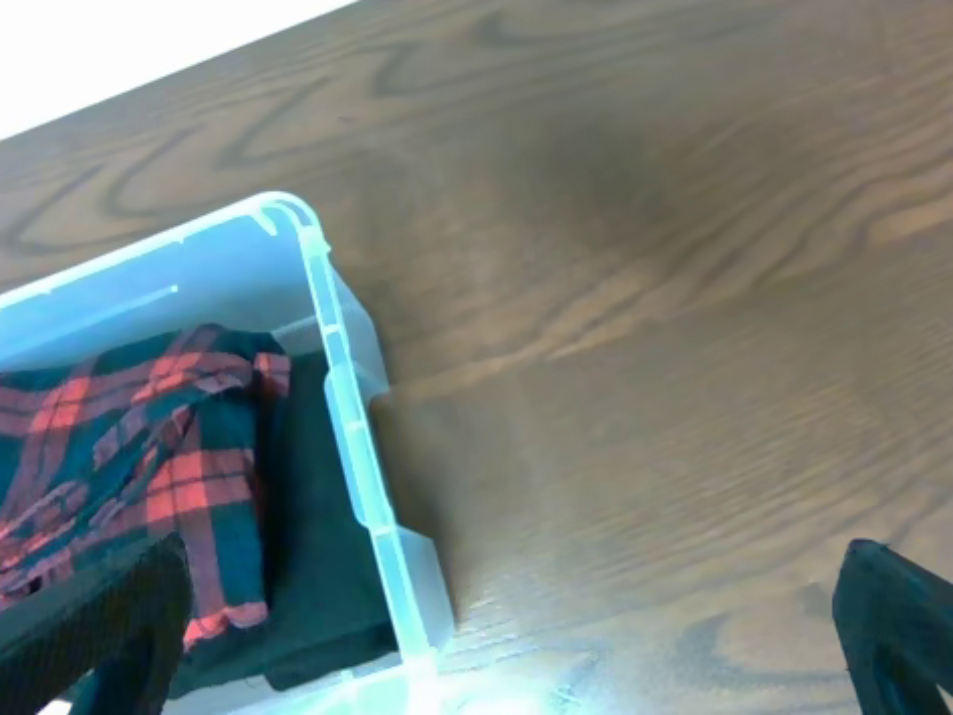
Prompt: I need the approach-axis distance from the fingertips to the black garment near (x=323, y=633). Use centimetres.
Response: 18 cm.

Prompt: which direction should the robot hand go, and how much, to face the black garment near (x=323, y=633) straight on
Use centimetres.
Response: Left: 10 cm; down: 21 cm.

Prompt: How far ahead of the fingertips, along the approach axis, is the container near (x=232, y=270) (centimetres)?
Response: 29 cm.

